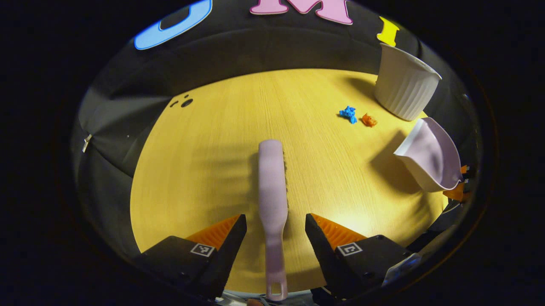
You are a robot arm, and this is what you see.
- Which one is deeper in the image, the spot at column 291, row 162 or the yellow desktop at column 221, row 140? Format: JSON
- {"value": "yellow desktop at column 221, row 140"}
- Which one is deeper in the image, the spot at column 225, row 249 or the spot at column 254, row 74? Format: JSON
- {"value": "spot at column 254, row 74"}
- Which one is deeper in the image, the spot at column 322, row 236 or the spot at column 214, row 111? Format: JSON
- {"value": "spot at column 214, row 111"}
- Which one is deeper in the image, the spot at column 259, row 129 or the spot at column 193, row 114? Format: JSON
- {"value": "spot at column 193, row 114"}
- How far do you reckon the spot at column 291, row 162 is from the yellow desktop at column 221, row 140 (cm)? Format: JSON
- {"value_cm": 15}
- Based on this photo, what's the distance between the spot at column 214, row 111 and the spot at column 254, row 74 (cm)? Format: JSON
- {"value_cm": 25}
